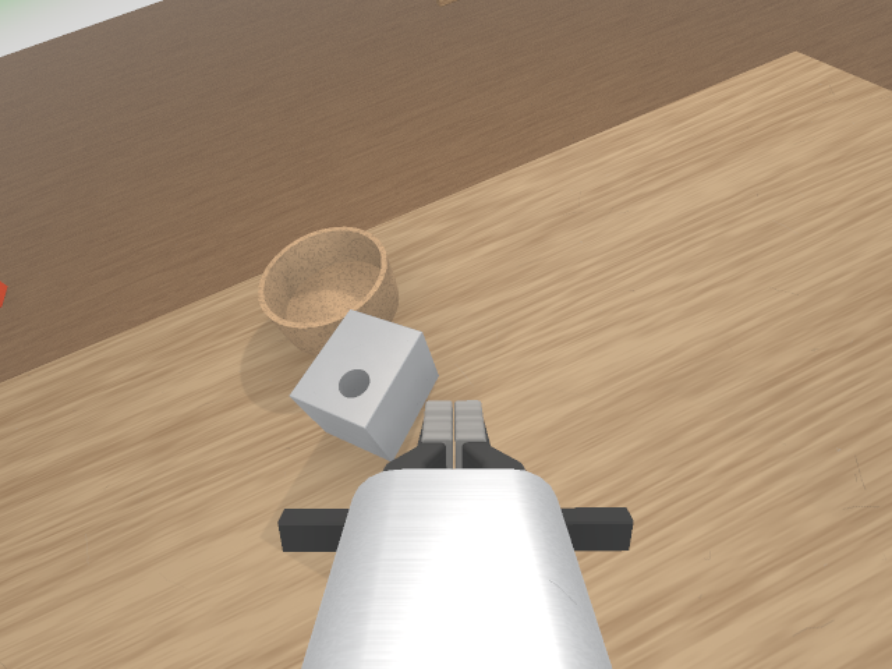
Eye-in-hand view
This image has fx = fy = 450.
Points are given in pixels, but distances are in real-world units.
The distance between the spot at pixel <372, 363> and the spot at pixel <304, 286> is 150mm.
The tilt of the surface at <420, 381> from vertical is 0°.
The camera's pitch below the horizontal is 54°.
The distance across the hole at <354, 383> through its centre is 19mm.
